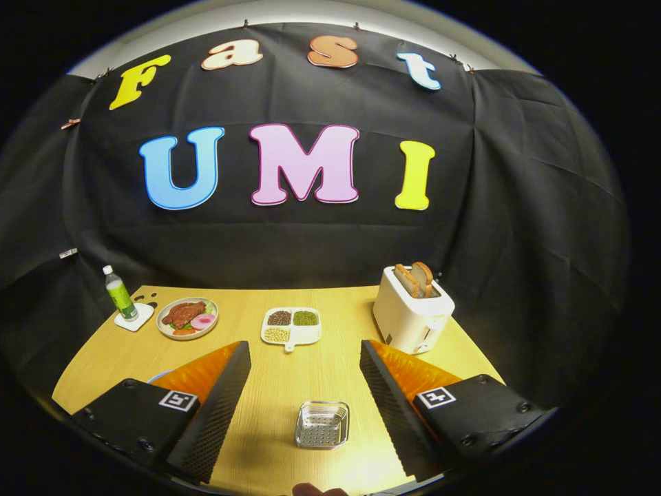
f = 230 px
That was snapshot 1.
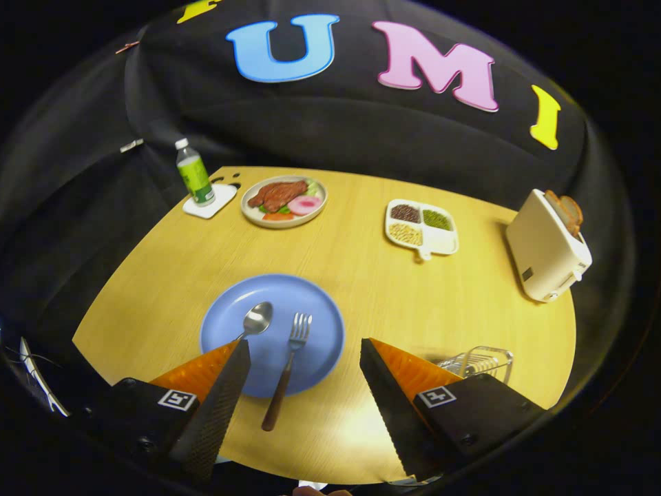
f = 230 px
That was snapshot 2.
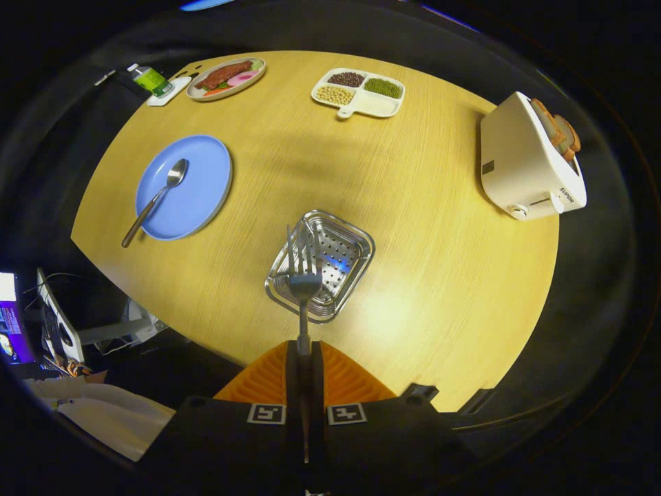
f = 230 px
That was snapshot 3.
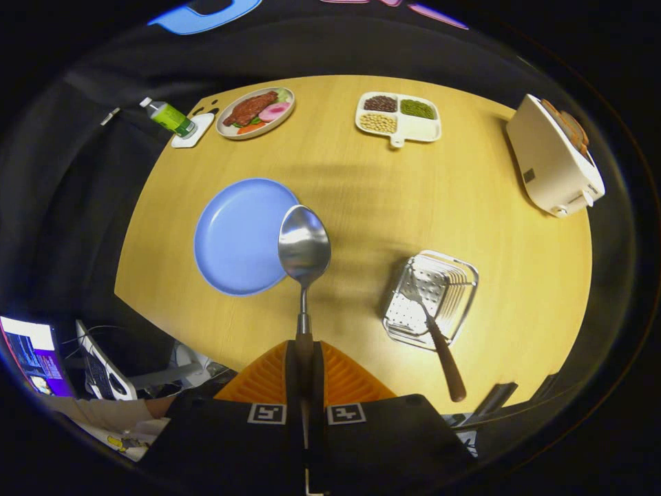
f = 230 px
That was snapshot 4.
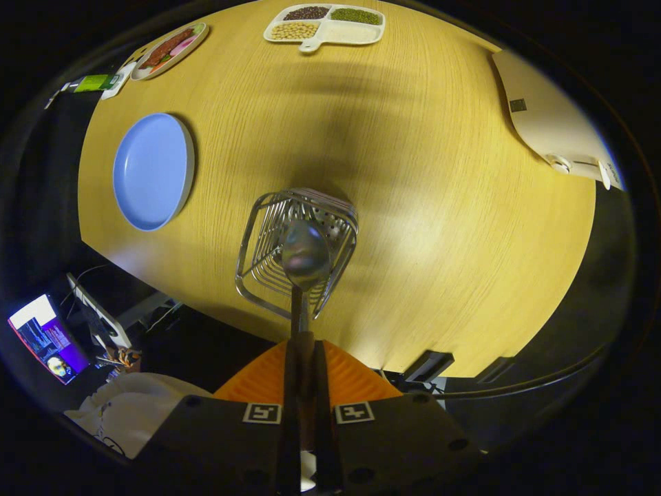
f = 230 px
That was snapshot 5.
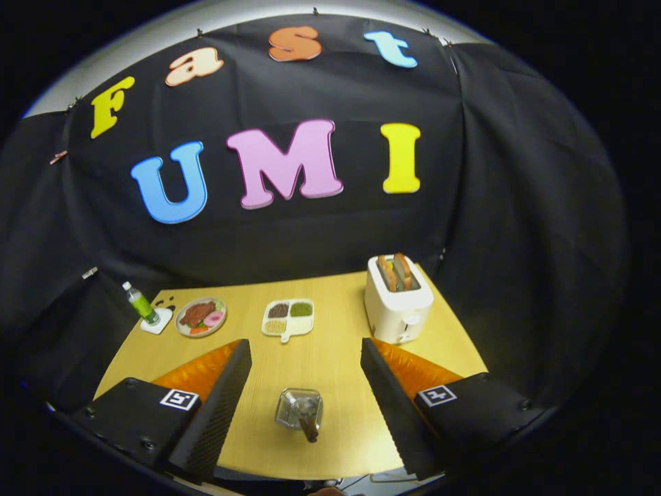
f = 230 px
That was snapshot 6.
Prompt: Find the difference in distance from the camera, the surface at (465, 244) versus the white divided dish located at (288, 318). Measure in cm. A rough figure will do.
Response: approximately 31 cm

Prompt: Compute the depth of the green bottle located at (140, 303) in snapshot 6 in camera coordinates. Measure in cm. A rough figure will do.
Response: approximately 58 cm

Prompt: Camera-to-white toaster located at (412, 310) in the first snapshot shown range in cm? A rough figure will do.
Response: approximately 42 cm

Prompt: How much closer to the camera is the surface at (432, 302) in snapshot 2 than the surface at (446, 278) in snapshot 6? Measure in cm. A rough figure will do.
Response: 77 cm

